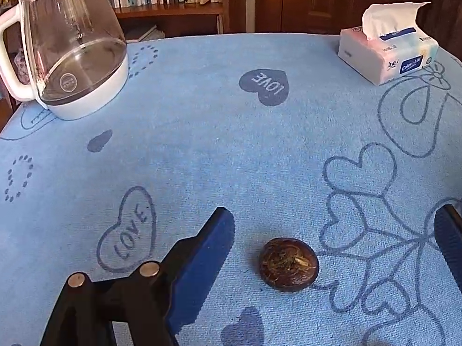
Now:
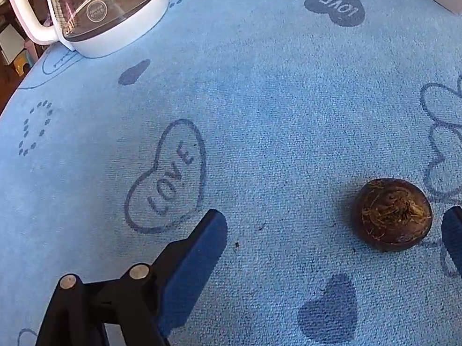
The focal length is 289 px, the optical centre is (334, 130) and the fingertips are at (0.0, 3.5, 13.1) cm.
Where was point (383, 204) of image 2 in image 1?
[277, 257]
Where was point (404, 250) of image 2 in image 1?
[299, 291]
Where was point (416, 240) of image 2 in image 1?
[307, 284]
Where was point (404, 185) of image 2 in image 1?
[295, 243]
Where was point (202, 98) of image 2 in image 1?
[152, 170]
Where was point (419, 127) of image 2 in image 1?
[319, 195]
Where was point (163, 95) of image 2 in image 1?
[122, 164]
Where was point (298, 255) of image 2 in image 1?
[220, 291]
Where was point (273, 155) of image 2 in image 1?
[204, 218]
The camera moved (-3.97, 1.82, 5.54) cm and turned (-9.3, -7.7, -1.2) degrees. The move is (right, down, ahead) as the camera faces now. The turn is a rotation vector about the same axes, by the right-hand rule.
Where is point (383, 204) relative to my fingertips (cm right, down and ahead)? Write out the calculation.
In image 1: (277, 257)
Lens distortion: too large to triangulate
Depth ≈ 14.0 cm
Right of the camera = (x - centre x) · depth / focal length = (383 - 334) · 14.0 / 289 = 2.4 cm
Down from the camera = (y - centre y) · depth / focal length = (204 - 130) · 14.0 / 289 = 3.6 cm
From the fingertips = (right, down, depth) - fingertips = (2.4, 3.6, 14.0) - (0.0, 3.5, 13.1) = (2.4, 0.1, 0.9) cm
Is that point where the fingertips would close? maybe
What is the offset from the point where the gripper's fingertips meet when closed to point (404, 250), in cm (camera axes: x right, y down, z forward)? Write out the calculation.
In image 1: (299, 291)
Lens distortion: too large to triangulate
Depth ≈ 14.6 cm
Right of the camera ≈ 3.9 cm
Down from the camera ≈ 6.6 cm
From the fingertips = (right, down, depth) - fingertips = (3.9, 6.6, 14.6) - (0.0, 3.5, 13.1) = (3.9, 3.1, 1.5) cm
Is that point where the fingertips would close? no
